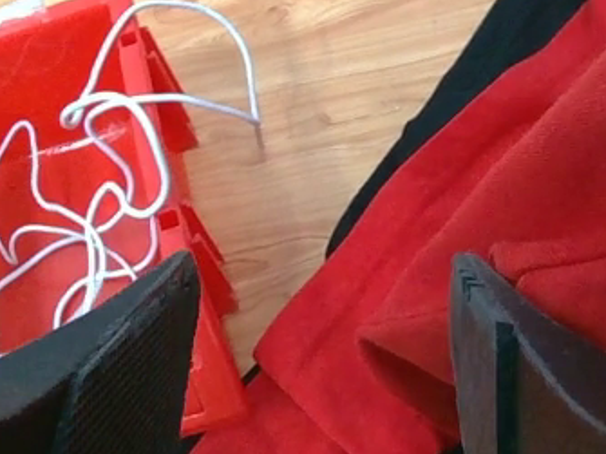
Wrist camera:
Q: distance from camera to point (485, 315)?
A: 11.3 cm.
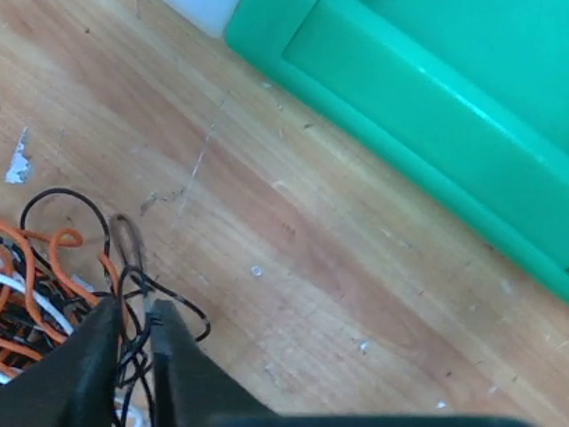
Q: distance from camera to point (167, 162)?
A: 18.2 cm.
